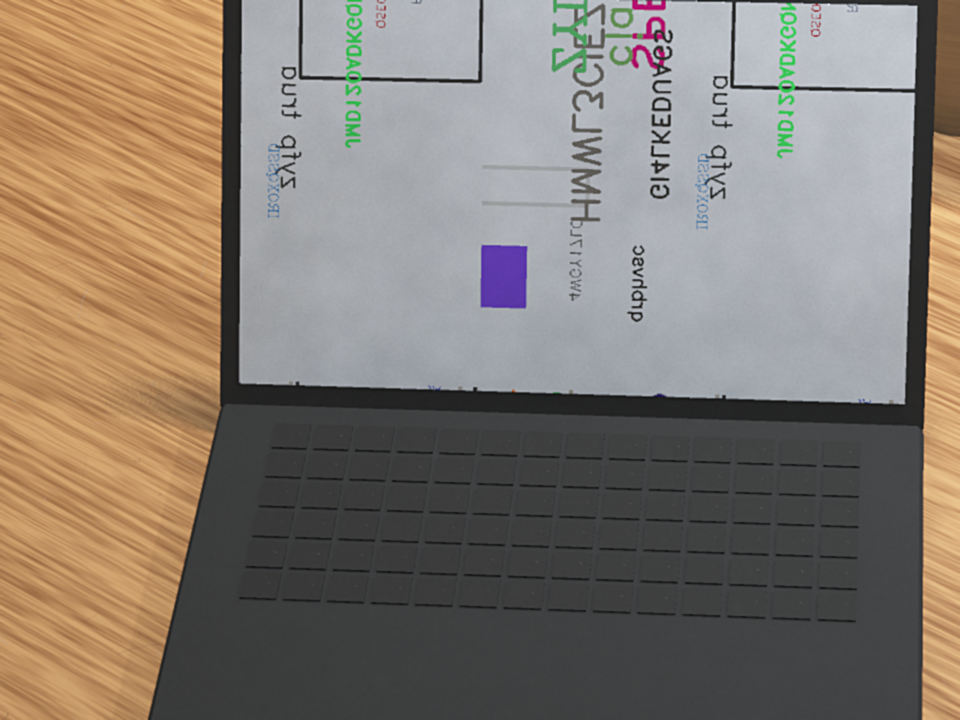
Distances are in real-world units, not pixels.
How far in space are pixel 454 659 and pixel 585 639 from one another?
5.6cm

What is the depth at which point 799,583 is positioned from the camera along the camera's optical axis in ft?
4.811

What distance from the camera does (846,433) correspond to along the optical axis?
1537 millimetres

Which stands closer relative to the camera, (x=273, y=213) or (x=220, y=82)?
(x=273, y=213)

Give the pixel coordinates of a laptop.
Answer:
(566,364)

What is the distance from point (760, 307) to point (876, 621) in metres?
0.166

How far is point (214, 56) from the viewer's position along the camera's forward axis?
5.891 ft

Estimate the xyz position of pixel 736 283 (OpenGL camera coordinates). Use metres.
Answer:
(0.115, 0.034, -1.539)

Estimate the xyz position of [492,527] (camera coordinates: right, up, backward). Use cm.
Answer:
(0.5, -7.3, -150.1)

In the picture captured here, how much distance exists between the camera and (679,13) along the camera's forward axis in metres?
1.527

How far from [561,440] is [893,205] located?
18.1cm

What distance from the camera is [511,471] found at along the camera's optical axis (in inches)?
60.14

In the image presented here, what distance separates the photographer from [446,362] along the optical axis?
5.111 feet

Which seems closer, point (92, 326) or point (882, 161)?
point (882, 161)

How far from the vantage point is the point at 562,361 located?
1.552 meters

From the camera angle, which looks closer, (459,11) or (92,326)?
(459,11)

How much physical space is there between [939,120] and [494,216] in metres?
0.281

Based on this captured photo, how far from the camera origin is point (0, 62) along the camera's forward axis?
1.801 m
